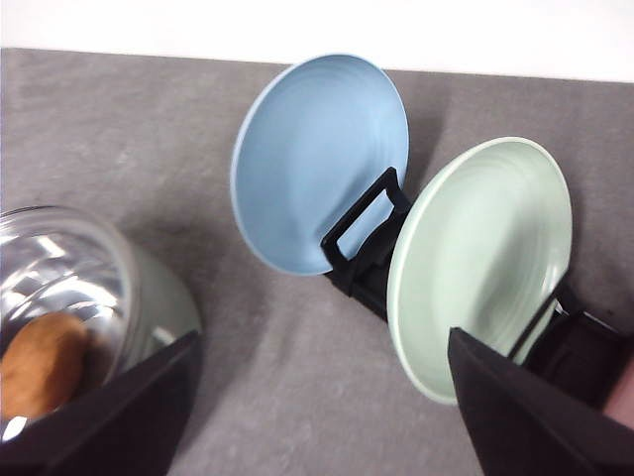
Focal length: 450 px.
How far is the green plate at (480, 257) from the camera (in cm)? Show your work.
Physical span ≈ 19.3 cm
Edge pixels: (401, 361), (548, 153)
Apparent span = √((548 - 401)² + (361 - 153)²) = 255 px
Depth = focal length · physical span / apparent span = 450 · 19.3 / 255 = 34.1 cm
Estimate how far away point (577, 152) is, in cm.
49.0
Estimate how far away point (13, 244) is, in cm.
40.2
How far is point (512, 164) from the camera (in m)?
0.342
